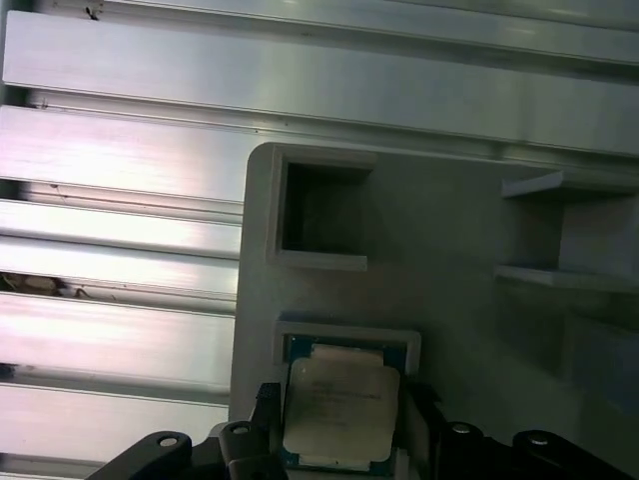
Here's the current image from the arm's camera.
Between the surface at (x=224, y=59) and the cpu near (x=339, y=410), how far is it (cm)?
Approx. 15.1cm
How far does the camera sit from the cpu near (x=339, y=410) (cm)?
Approx. 15.0cm
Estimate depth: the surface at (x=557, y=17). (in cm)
Approx. 17.0cm
